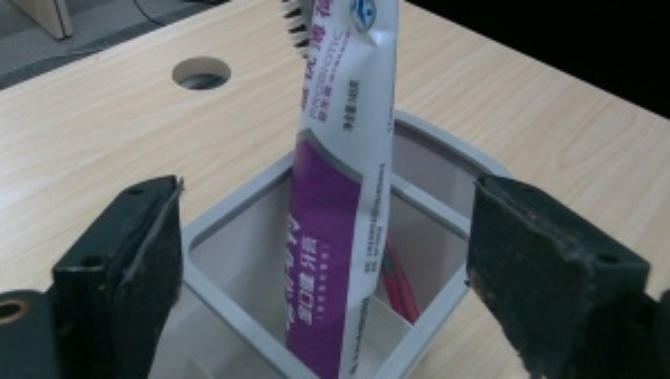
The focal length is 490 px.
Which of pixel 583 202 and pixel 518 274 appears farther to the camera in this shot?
pixel 583 202

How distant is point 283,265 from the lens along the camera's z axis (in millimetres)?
208

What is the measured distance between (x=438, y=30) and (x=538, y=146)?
17.3 cm

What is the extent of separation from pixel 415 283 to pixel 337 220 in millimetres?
60

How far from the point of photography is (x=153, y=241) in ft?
0.26

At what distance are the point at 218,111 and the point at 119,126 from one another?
0.07 metres

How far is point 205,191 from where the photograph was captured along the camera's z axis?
314mm

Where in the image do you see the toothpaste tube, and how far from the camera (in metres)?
(341, 173), 0.161 metres

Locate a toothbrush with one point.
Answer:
(301,10)

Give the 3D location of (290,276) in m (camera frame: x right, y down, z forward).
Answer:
(-0.017, 0.033, 0.186)

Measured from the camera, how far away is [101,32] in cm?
153.8

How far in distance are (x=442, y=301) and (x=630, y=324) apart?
7.9 cm

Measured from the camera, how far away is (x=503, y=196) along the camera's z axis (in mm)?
94

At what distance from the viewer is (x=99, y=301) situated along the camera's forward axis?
0.212 feet

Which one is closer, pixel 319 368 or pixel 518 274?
pixel 518 274

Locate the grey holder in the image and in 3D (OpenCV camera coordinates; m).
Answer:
(440, 151), at (0.042, -0.016, 0.202)

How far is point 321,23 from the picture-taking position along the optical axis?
0.485 feet

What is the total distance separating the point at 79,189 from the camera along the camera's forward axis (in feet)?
0.99

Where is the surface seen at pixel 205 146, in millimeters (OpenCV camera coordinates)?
(-94, -31, 343)

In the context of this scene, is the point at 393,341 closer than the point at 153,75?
Yes
